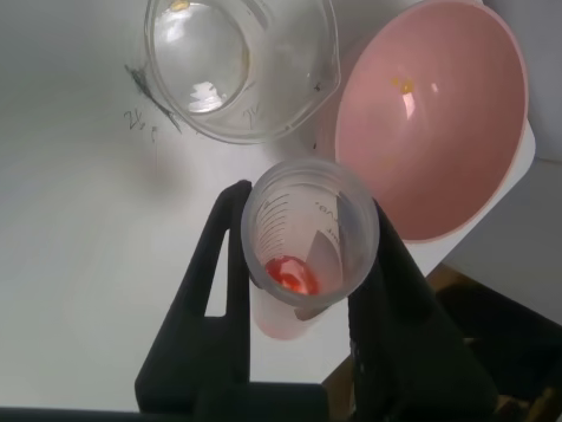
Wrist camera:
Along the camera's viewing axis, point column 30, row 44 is 20.4 centimeters out.
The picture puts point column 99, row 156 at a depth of 23.4 centimeters.
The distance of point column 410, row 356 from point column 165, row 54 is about 22.4 centimeters.
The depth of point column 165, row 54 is 23.3 centimeters.
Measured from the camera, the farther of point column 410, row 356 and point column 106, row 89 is point column 106, row 89.
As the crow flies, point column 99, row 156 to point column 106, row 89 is 4.1 centimeters.
